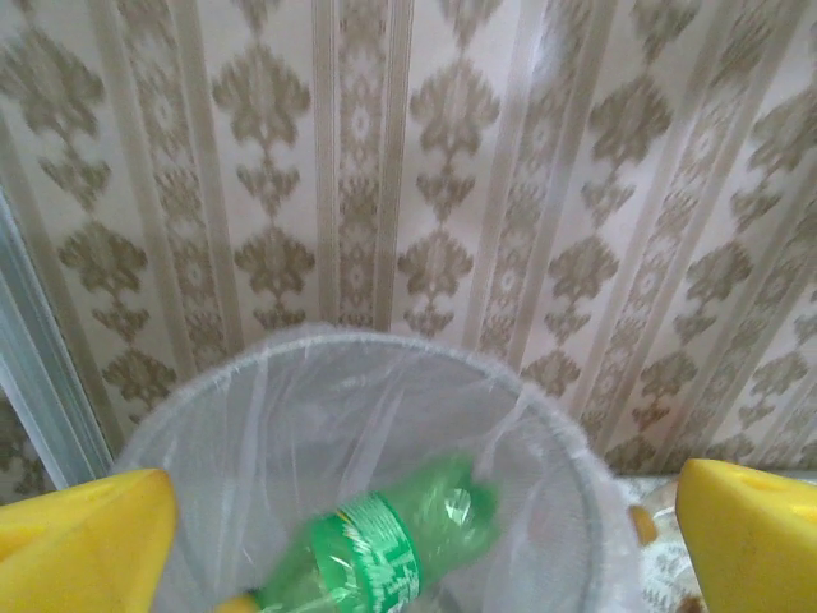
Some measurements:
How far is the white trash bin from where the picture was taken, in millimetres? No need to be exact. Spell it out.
Three hundred eighty-one millimetres
